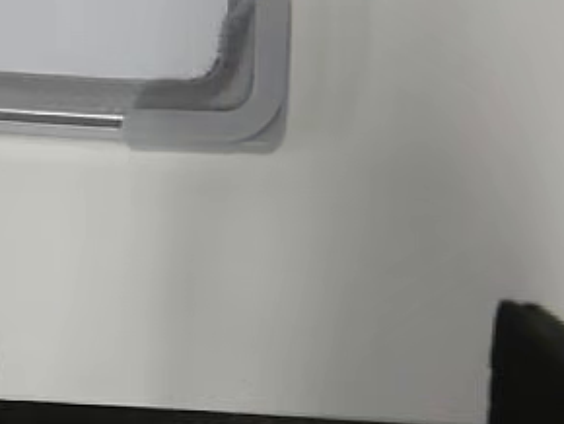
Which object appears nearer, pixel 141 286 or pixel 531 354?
pixel 531 354

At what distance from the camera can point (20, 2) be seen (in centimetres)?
29.0

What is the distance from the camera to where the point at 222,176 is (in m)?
0.289

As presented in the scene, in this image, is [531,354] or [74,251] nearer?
[531,354]

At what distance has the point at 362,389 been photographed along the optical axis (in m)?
0.278

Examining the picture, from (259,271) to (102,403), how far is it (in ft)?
0.196

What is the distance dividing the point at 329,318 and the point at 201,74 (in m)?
0.082

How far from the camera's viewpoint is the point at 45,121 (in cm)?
28.1

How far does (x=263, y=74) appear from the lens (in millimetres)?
280

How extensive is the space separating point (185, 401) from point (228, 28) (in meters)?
0.111

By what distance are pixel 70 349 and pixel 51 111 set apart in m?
0.070

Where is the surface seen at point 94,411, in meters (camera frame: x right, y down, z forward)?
(-0.055, 0.058, 0.281)

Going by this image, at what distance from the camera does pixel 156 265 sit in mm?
285

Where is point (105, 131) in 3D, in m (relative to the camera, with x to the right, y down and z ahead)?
(-0.053, -0.024, 0.282)

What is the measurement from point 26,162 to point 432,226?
12.5 centimetres

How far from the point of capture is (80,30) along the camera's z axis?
0.946 ft

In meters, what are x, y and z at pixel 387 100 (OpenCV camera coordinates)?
(0.033, -0.034, 0.293)

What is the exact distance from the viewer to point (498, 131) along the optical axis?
0.292m

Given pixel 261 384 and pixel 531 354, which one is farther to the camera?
pixel 261 384

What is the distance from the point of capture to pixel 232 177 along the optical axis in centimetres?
28.9

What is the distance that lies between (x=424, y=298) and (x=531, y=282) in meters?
0.031
